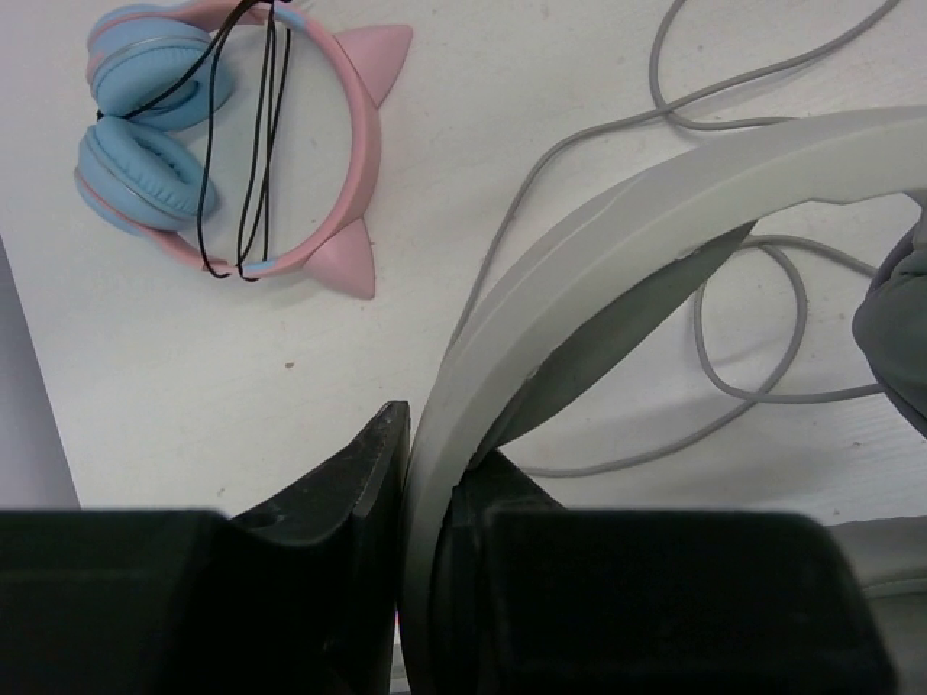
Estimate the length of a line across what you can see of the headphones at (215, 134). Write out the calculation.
True size ≈ 18.2 cm
Edge pixels: (99, 117), (379, 158)
Apparent size = √((379 − 99)² + (158 − 117)²) = 283 px
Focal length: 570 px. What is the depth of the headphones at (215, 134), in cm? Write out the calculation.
Depth = focal length × true size / apparent size = 570 × 18.2 / 283 = 36.7 cm
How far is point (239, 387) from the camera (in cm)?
42.1
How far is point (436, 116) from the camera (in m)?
0.353
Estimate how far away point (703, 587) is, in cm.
3.1
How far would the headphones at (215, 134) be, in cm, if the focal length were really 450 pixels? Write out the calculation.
Depth = focal length × true size / apparent size = 450 × 18.2 / 283 = 28.9 cm
